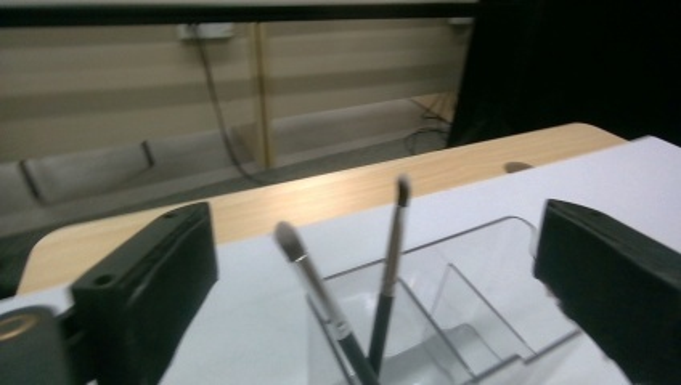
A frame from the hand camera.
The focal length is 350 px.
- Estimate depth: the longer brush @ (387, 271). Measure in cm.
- 15.5 cm
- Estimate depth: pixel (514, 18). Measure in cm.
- 122.1 cm
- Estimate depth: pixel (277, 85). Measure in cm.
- 140.3 cm
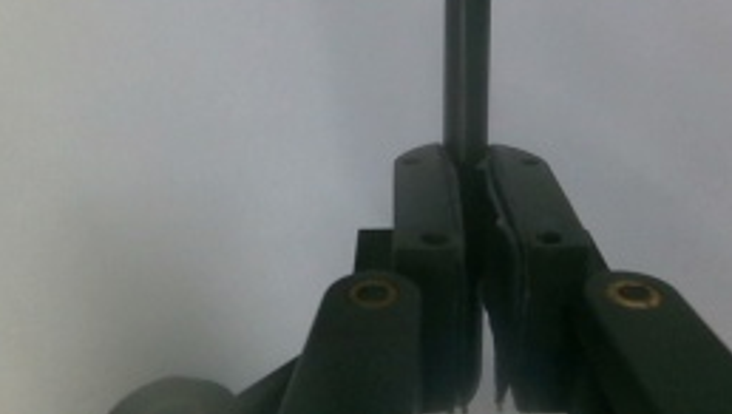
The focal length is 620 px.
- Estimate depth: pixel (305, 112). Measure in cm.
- 16.9 cm
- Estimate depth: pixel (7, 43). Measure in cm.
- 18.4 cm
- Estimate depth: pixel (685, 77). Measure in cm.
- 16.1 cm
